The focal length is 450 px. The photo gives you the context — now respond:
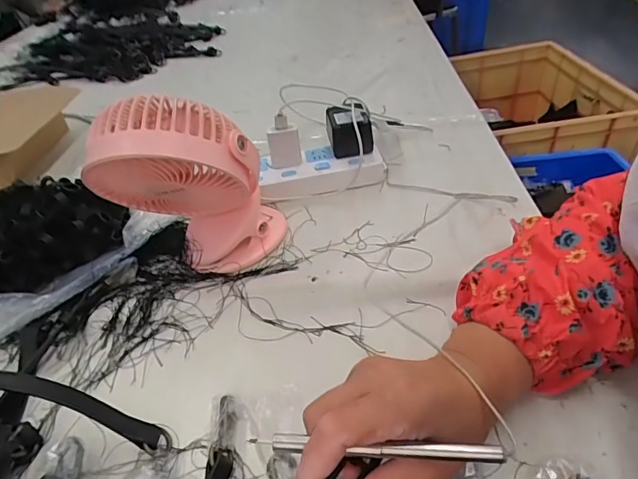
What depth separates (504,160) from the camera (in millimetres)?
533

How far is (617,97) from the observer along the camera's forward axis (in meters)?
1.247

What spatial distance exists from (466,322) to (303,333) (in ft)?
0.469

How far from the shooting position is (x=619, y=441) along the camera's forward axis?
0.992 feet

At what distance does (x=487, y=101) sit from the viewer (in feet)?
5.542

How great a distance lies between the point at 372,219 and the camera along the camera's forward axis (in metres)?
0.497

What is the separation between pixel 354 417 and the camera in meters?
0.237

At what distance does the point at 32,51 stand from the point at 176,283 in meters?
0.912

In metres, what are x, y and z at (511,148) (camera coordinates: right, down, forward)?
(0.514, -0.242, 1.199)

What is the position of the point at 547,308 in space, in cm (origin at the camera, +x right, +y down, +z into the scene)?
(15.4, 4.7, 30.4)

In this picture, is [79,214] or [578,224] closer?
[578,224]

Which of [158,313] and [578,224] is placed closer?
[578,224]

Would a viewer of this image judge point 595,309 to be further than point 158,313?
No

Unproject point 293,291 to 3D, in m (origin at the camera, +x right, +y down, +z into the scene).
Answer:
(-0.024, 0.048, 0.422)

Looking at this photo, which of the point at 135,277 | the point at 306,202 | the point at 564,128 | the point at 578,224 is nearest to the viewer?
the point at 578,224

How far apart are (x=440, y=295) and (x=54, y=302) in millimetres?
355

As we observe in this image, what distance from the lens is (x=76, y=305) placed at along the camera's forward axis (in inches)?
16.47

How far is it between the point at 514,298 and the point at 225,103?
2.357 ft

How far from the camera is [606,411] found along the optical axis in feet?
1.046

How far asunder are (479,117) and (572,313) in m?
0.388

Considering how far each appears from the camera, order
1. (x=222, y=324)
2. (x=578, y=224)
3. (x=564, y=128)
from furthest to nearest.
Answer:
(x=564, y=128)
(x=222, y=324)
(x=578, y=224)

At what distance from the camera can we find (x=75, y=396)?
312mm

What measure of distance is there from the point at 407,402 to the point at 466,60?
4.961 feet
